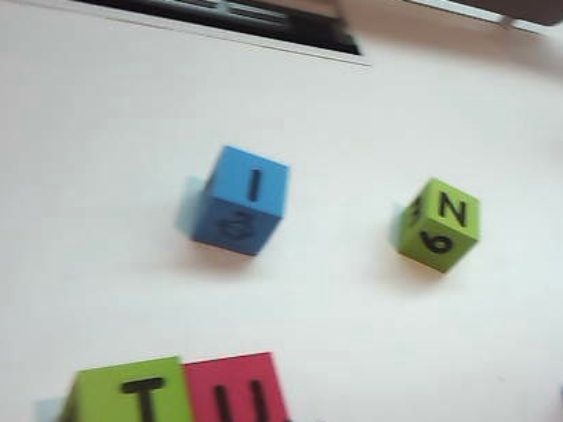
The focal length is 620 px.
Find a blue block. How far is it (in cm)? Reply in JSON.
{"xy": [244, 195], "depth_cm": 42.1}
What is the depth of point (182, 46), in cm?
57.2
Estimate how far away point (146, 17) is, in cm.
57.5
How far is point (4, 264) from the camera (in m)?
0.369
